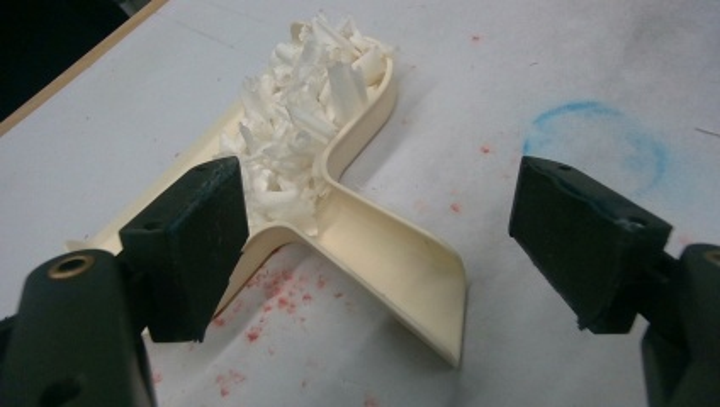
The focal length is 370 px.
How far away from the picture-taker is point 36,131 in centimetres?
30.2

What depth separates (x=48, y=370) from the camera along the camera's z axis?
4.9cm

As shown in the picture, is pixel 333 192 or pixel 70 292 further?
pixel 333 192

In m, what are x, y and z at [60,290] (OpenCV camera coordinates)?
(-0.052, 0.015, 0.063)

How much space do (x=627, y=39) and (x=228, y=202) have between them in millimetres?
175

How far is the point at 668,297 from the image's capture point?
66mm

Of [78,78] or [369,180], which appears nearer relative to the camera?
[369,180]

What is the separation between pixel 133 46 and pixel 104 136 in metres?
0.114

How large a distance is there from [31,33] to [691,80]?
1.855m

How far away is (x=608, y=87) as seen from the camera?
148 mm

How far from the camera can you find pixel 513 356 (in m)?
0.111

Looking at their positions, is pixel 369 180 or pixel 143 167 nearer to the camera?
pixel 369 180

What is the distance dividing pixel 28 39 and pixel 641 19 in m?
1.849

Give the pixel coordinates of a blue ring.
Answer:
(595, 141)

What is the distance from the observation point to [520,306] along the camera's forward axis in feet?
0.387

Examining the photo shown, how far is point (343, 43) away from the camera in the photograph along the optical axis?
0.176 meters

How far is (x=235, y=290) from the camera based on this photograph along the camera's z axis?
15.2cm

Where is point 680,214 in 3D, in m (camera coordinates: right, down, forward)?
(0.102, 0.003, 0.116)
